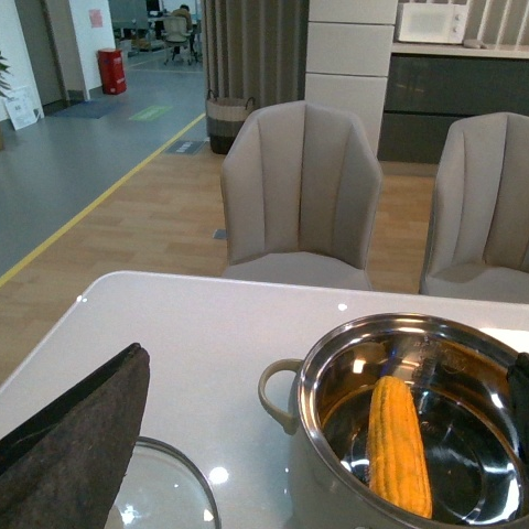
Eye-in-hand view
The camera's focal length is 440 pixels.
For the arm to point straight at the corn, its up/down shift in the gripper's own frame is 25 cm down.
The corn lies ahead of the gripper tips, along the gripper axis, by 14 cm.
The horizontal offset in the image from the tool tip to the corn is 8 cm to the right.
